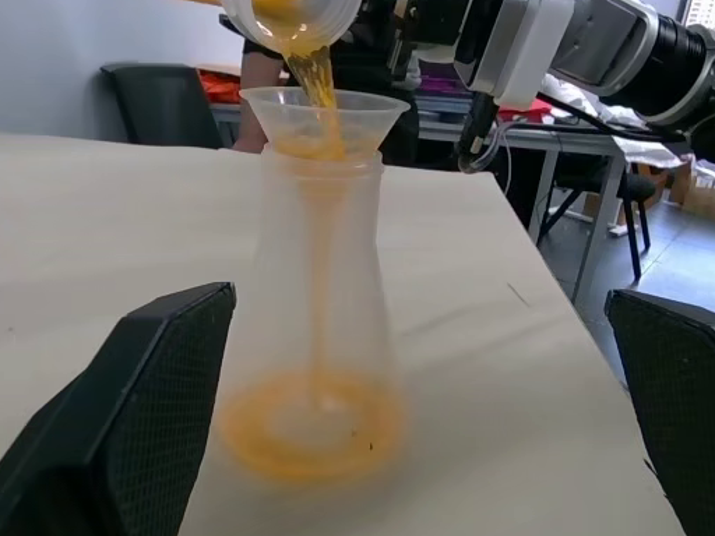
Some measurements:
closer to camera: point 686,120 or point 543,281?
Point 686,120
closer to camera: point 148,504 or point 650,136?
Point 148,504
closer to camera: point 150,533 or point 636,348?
Point 150,533
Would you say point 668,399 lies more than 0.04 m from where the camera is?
Yep
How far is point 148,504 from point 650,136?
0.360 m
